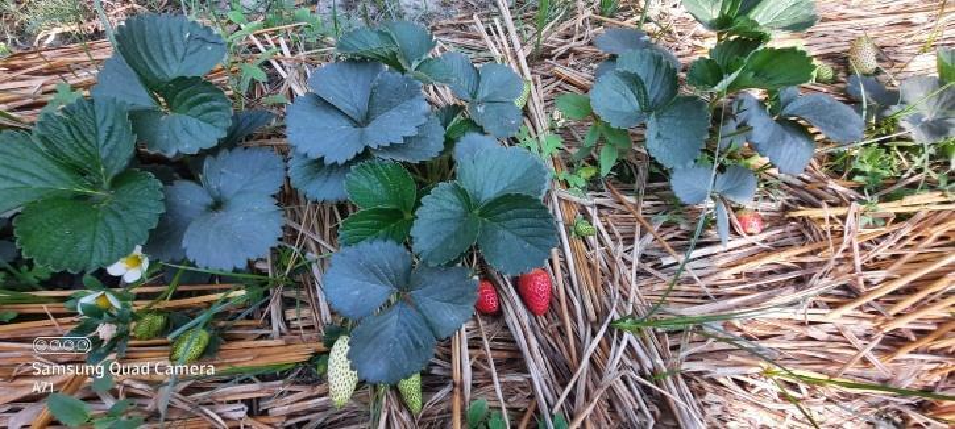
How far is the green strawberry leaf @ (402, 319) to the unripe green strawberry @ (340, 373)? 1.9 in
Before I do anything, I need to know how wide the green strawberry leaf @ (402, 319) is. 3.1 in
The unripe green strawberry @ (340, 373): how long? 1.6 in
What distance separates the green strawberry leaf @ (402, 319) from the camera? 14.8 in
